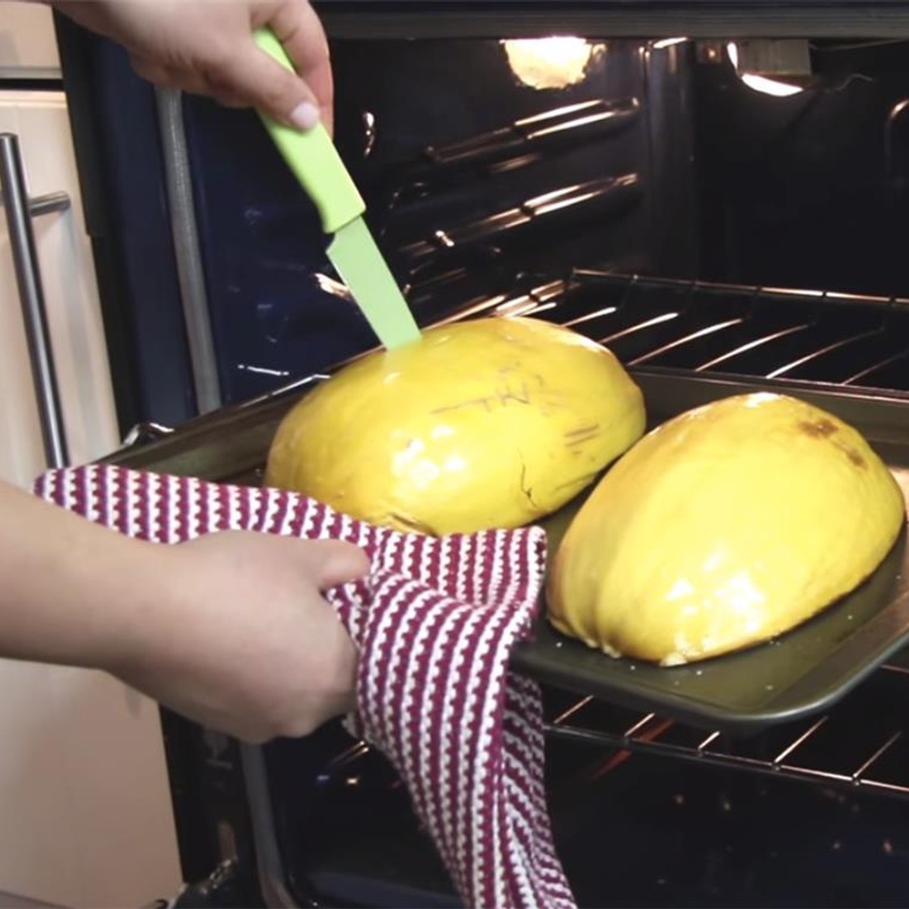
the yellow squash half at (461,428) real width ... 11 cm
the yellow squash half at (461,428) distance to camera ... 133 cm
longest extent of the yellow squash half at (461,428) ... 21 cm
